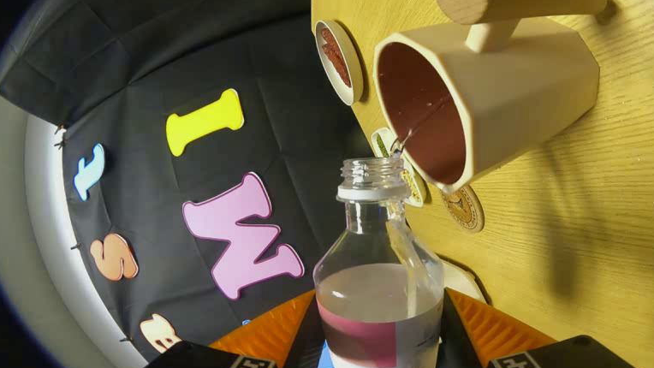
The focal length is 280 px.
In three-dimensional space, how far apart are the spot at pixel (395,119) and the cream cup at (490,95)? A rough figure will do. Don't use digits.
three inches
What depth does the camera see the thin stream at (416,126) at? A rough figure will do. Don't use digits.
six inches
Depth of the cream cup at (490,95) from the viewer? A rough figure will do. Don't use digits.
three inches
